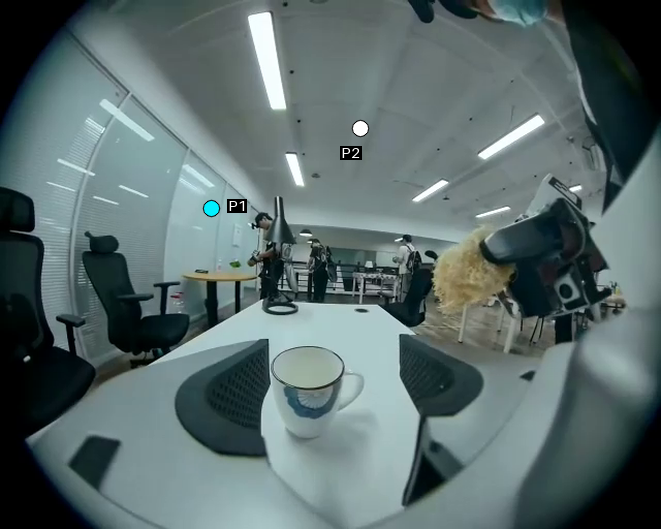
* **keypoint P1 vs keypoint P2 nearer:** Keypoint P1
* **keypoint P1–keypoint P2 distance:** 10.7 feet
